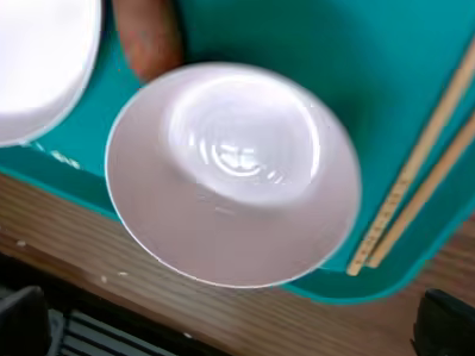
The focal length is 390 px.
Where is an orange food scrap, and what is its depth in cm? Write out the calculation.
Position in the image: (142, 19)
Edge pixels: (117, 20), (173, 5)
Apparent size = √((173 − 117)² + (20 − 5)²) = 58 px
Physical size ≈ 2.7 cm
Distance from the camera = focal length × physical size / apparent size = 390 × 2.7 / 58 = 18.2 cm
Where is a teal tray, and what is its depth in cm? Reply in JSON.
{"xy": [330, 26], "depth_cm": 18.4}
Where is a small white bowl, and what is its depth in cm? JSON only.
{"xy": [235, 175], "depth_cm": 21.5}
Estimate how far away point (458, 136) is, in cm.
19.6
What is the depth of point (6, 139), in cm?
22.4
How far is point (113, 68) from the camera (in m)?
0.214
